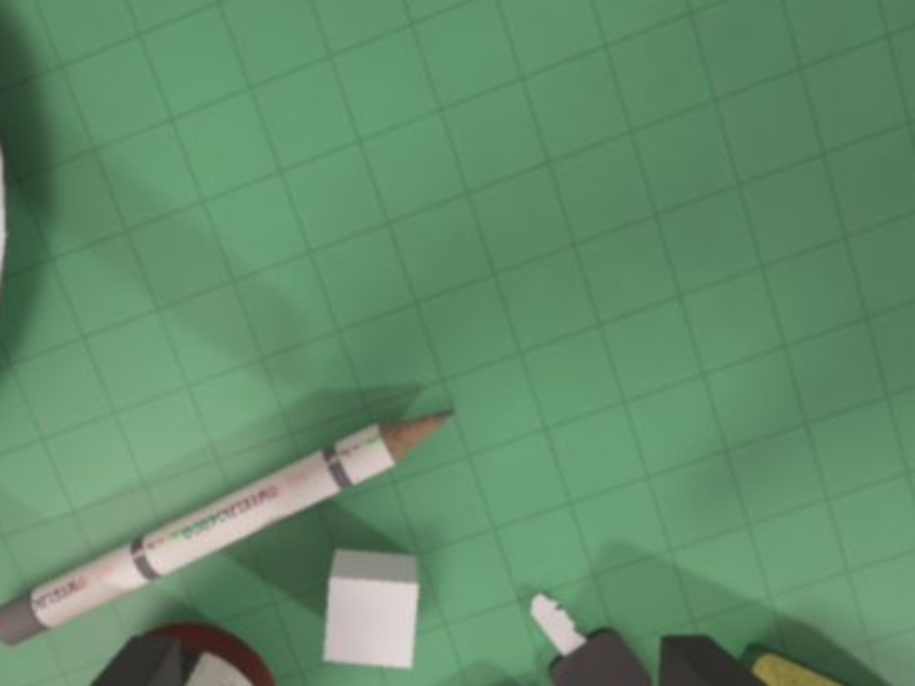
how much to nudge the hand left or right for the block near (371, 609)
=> left 0.9 centimeters
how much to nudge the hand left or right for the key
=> right 5.0 centimeters
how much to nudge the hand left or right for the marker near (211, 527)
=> left 4.9 centimeters
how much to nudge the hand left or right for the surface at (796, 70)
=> right 9.3 centimeters
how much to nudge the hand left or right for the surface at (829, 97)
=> right 10.1 centimeters
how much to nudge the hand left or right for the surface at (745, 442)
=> right 8.7 centimeters
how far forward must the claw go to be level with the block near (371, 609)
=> 3.8 centimeters
